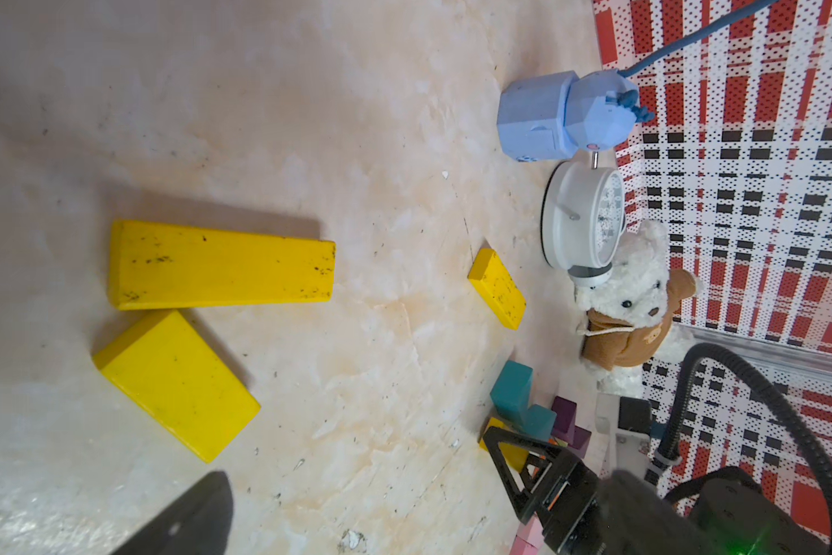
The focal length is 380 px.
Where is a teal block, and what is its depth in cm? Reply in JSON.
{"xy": [509, 395], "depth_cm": 37.4}
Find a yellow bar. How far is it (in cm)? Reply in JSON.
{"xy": [174, 265], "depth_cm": 14.4}
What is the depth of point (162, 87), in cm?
14.5
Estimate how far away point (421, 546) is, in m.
0.327
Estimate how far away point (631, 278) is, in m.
0.484
